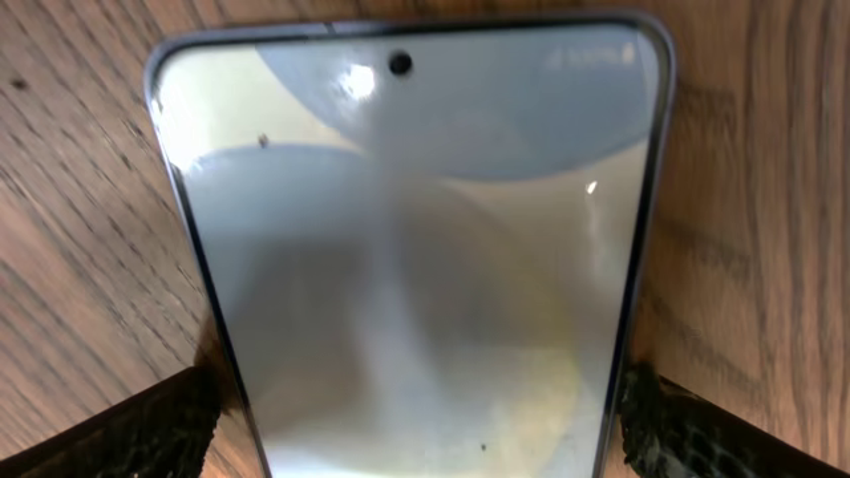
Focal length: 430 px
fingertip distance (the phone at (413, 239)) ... 4 cm
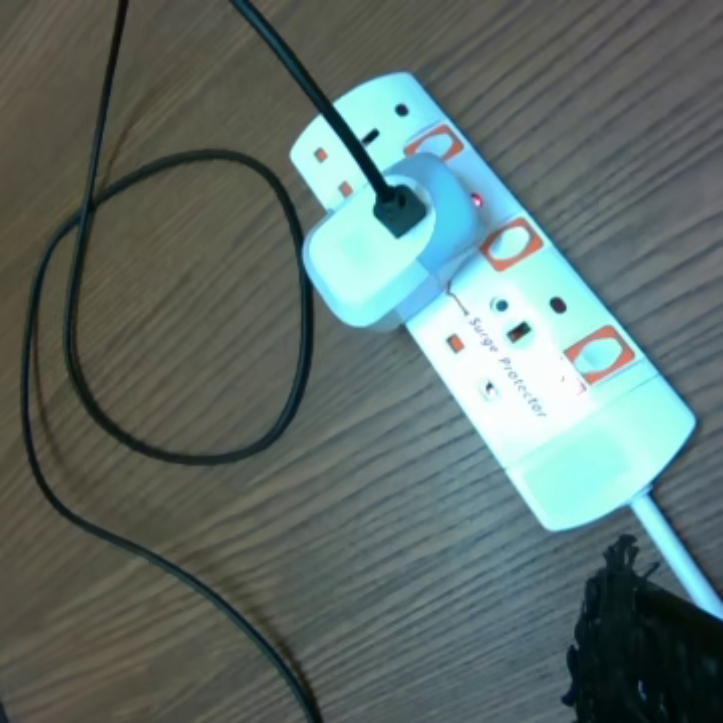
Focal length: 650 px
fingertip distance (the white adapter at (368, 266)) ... 17 cm
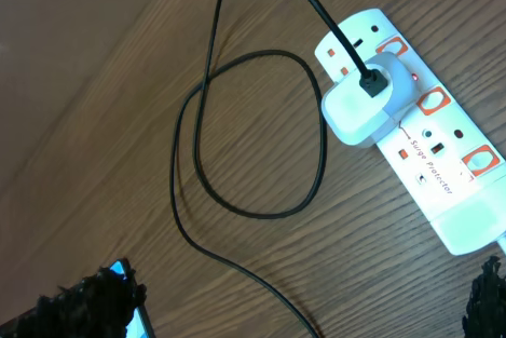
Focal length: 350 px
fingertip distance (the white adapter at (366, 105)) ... 17 cm
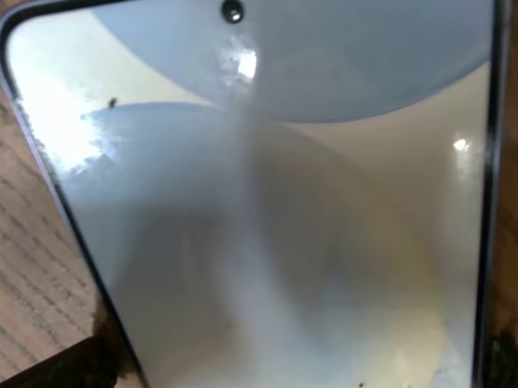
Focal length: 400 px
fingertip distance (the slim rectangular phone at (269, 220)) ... 4 cm
